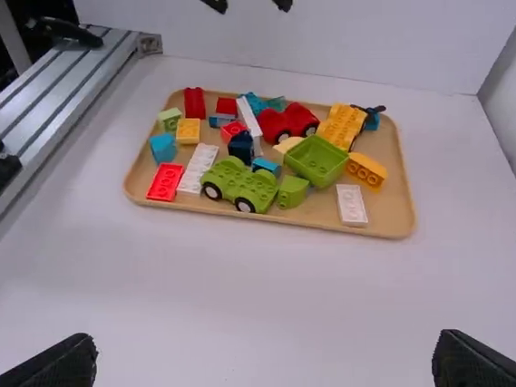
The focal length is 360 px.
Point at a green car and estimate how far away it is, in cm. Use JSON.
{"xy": [230, 181], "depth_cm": 45.6}
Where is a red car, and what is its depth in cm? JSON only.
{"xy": [296, 121], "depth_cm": 54.3}
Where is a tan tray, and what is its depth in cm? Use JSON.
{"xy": [389, 208], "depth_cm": 47.6}
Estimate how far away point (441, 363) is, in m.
0.092
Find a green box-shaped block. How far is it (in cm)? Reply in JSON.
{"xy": [315, 159], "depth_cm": 49.3}
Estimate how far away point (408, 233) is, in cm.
44.0
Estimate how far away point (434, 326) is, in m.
0.375
